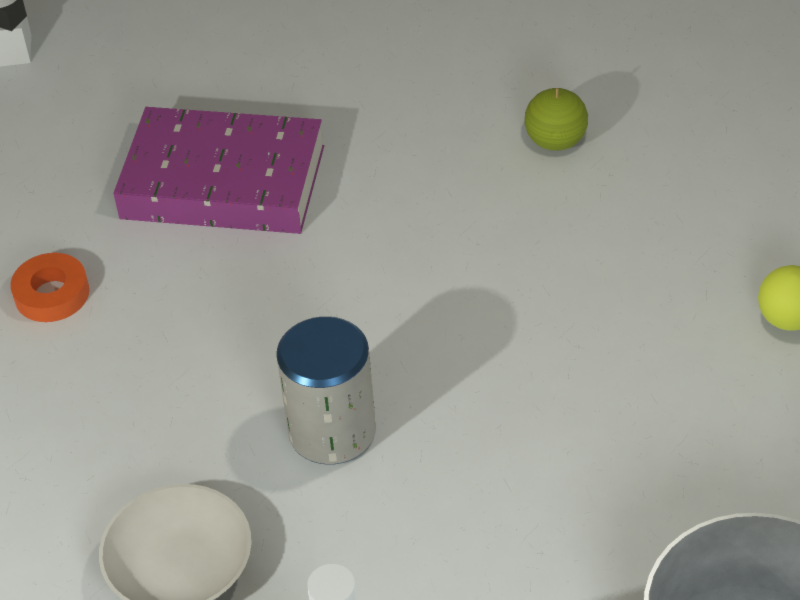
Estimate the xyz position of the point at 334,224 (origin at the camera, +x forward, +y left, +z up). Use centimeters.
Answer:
(165.3, 6.1, 7.1)

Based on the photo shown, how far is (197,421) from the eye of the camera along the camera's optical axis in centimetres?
150.4

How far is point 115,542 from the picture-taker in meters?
1.403

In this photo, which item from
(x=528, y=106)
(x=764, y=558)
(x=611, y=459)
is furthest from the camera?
(x=528, y=106)

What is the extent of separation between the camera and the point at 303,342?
4.634 feet

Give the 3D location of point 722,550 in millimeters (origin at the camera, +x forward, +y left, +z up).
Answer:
(1329, -243, -189)

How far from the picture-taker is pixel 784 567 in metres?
1.337

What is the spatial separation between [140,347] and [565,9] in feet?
1.975

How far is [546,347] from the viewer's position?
5.056 ft

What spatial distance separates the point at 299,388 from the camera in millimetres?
1395

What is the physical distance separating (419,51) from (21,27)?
0.406m

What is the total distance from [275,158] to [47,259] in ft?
0.762

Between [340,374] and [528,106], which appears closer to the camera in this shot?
[340,374]

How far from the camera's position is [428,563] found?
139.8 cm

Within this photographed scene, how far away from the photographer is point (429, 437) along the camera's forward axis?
4.860 feet

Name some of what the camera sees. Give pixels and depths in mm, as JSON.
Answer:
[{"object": "book", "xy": [220, 170], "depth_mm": 1658}, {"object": "can", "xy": [327, 389], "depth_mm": 1389}]

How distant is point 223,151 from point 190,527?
0.409 m

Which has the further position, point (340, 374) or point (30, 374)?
point (30, 374)
